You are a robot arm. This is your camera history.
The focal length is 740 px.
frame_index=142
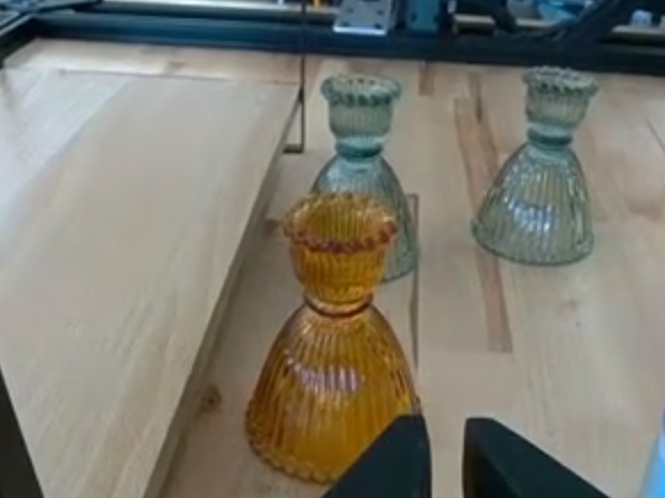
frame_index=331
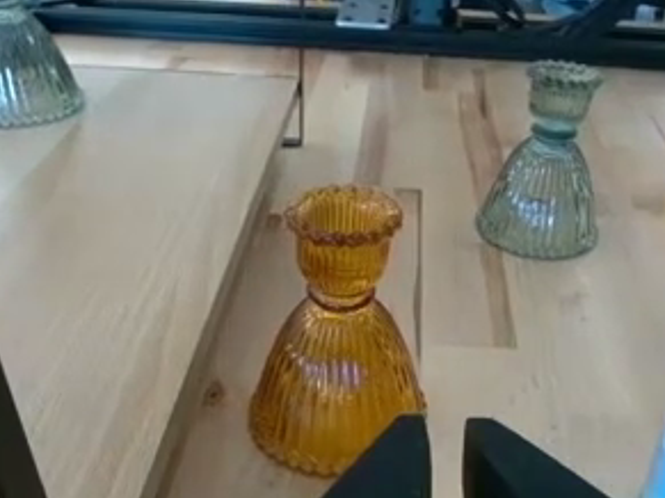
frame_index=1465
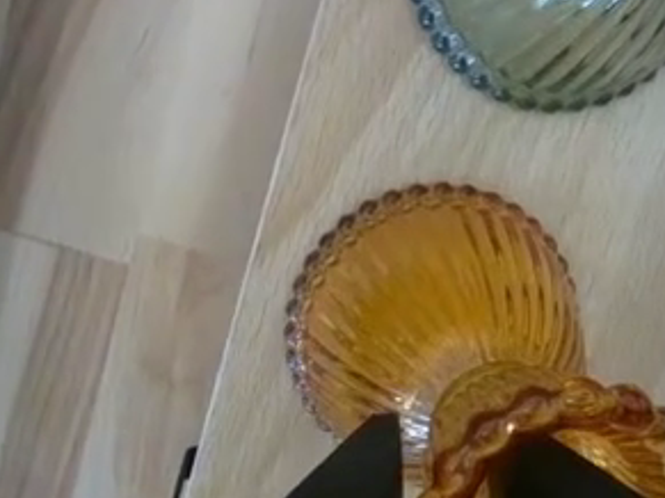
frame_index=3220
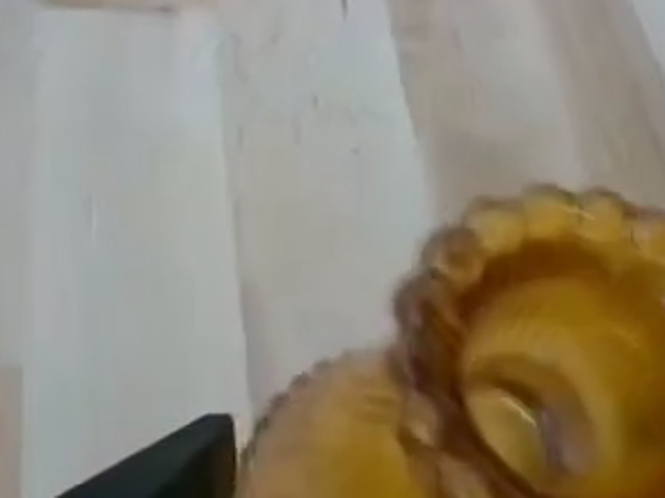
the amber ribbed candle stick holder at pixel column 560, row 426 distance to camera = 71 mm
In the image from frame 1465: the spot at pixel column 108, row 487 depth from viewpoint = 237 mm
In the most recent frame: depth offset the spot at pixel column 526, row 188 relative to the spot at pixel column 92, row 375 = 38 mm
